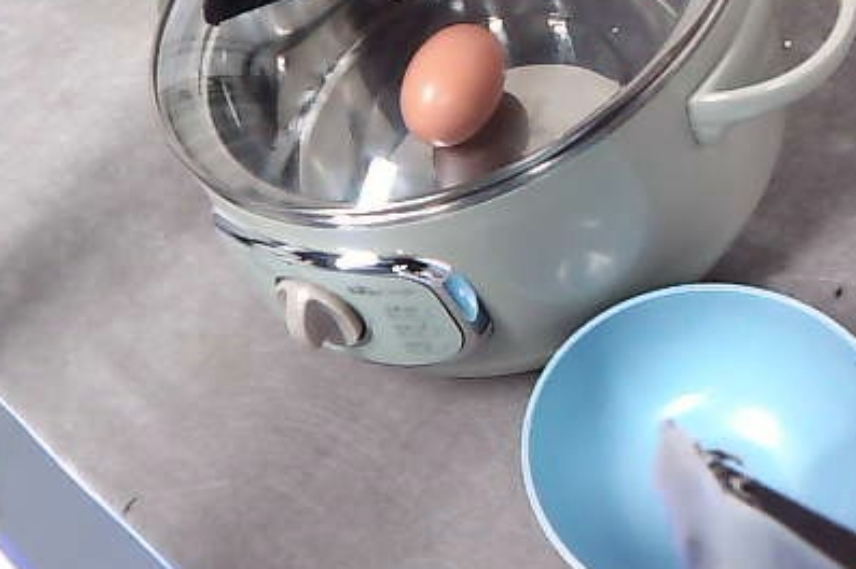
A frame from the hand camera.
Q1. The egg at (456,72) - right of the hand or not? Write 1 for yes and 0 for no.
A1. 1

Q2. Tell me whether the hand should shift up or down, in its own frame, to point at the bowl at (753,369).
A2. Down.

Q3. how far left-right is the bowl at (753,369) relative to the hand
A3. 154 mm to the right.

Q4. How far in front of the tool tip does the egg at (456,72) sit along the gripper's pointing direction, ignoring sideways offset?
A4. 302 mm.

